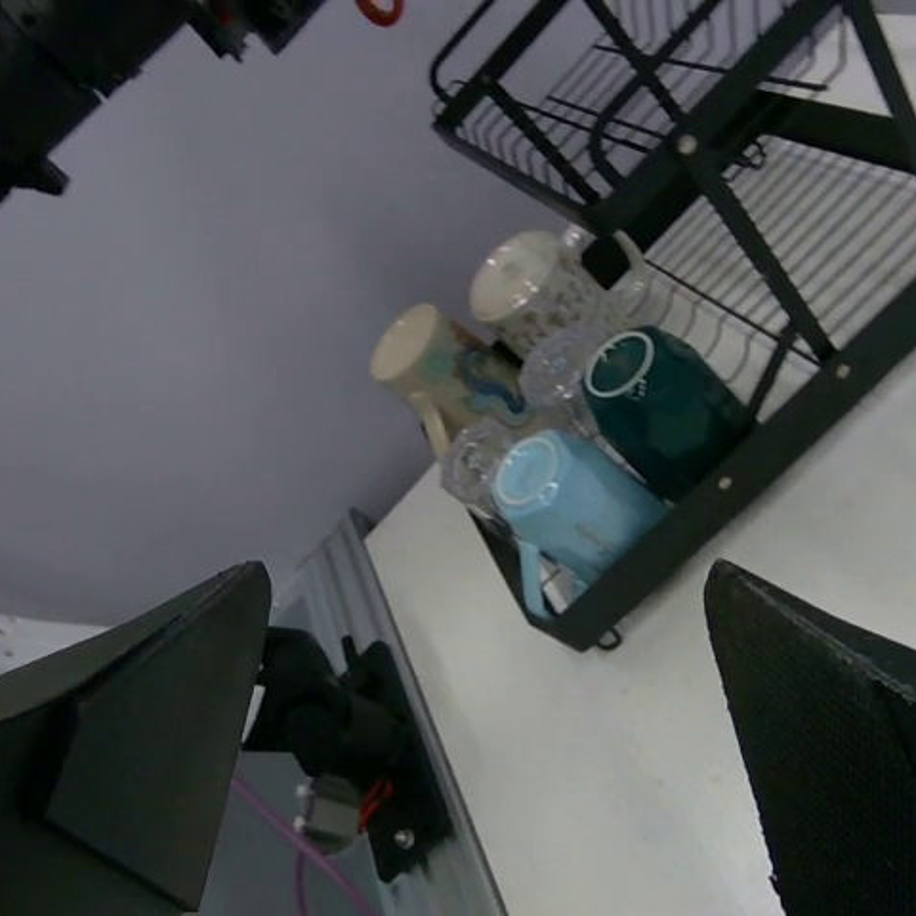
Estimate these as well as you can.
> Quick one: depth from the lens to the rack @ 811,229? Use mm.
The rack @ 811,229 sits about 571 millimeters away.
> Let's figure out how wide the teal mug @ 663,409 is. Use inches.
3.9 inches or so.
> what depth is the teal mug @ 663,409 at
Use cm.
Roughly 43.3 centimeters.
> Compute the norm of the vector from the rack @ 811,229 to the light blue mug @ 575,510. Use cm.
Roughly 31.4 centimeters in a straight line.
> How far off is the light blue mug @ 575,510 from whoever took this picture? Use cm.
I'd say 44.2 centimeters.
